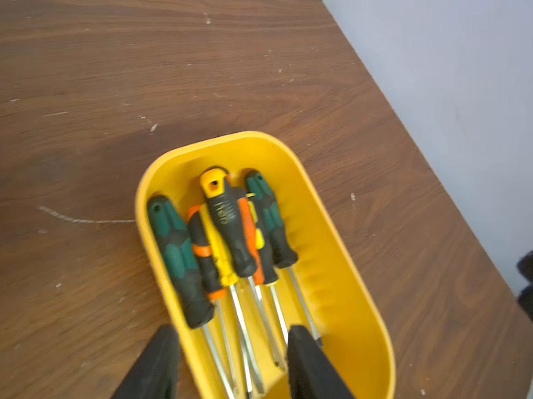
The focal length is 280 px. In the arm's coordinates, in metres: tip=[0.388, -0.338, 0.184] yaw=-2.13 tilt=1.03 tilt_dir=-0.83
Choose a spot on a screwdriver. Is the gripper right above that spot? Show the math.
Screwdriver: pixel (168, 227)
Where the gripper would land: (146, 331)
Error right in the image: about 0.003 m
Error up in the image: about 0.071 m
Image right, in the arm's axes = (cos(yaw), sin(yaw)) = (cos(-2.13), sin(-2.13)) = (-0.531, -0.848)
Image up, in the arm's axes = (-sin(yaw), cos(yaw)) = (0.848, -0.531)
Move = error right * image right + error up * image up = 0.003 * (-0.531, -0.848) + 0.071 * (0.848, -0.531) = (0.059, -0.040) m
New position = tip + move = (0.388, -0.338) + (0.059, -0.040) = (0.447, -0.378) m
Length of the move = sqrt(0.059^2 + (-0.040)^2) = 0.071 m
Lined up (within 0.02 m)? 0.071 >= 0.02, so no
